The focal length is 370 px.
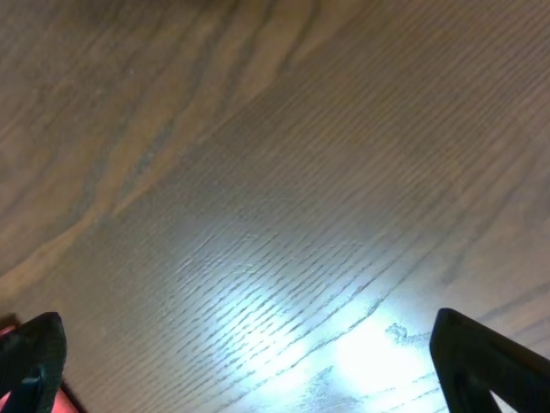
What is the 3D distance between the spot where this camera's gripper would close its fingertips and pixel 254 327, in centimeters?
18.0

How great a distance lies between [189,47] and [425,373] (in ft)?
0.914

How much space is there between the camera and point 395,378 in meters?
0.280

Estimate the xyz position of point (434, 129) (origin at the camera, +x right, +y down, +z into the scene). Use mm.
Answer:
(100, -49, 242)

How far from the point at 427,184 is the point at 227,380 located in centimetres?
19.9

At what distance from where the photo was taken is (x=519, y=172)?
0.823 ft

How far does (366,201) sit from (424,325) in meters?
0.101

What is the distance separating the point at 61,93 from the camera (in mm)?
226

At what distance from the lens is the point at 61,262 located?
250 millimetres

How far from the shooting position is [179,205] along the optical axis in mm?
245

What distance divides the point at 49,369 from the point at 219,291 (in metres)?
0.177

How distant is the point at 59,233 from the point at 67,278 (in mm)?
33

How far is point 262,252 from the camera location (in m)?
0.254

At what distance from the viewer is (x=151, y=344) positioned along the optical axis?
0.266 m

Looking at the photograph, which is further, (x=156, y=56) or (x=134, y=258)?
(x=134, y=258)

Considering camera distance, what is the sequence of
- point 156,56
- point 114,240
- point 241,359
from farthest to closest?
1. point 241,359
2. point 114,240
3. point 156,56

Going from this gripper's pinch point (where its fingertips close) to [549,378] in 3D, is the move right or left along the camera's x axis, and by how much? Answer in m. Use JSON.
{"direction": "right", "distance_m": 0.053}

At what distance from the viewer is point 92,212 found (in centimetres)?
24.3

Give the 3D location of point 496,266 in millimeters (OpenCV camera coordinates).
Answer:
(150, 41, 264)

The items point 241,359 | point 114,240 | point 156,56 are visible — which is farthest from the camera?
point 241,359

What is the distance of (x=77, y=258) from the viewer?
0.250 metres

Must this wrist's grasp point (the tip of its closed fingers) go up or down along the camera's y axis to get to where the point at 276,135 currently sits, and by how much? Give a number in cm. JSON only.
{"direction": "up", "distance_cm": 7.9}

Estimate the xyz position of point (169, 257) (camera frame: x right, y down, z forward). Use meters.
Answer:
(-0.074, 0.035, 0.252)

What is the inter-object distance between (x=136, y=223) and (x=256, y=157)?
9.2 centimetres

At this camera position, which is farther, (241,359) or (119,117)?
(241,359)

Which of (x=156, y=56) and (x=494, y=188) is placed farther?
(x=494, y=188)

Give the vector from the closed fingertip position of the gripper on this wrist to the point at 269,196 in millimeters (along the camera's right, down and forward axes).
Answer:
(4, -41, 152)
